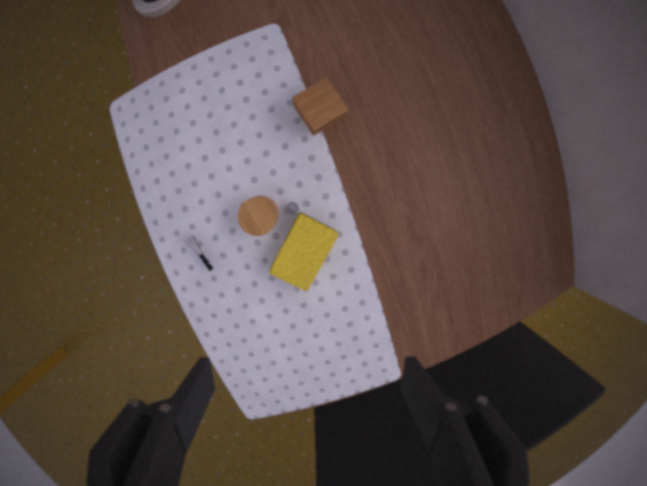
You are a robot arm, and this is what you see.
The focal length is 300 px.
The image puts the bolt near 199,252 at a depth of 39.8 centimetres.
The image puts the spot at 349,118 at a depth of 38.3 centimetres.
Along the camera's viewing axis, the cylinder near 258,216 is 36.6 centimetres out.
